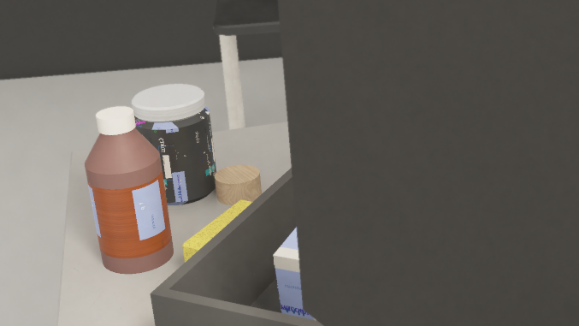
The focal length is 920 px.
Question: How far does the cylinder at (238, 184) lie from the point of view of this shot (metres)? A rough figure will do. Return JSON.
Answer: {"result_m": 0.86}

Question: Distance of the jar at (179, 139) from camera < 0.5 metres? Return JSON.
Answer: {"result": false}

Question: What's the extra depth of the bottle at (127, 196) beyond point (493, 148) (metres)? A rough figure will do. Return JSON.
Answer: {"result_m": 0.43}

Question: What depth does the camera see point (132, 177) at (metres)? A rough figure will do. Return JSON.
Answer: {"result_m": 0.74}

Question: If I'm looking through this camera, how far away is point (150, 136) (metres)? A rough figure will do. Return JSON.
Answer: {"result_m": 0.85}

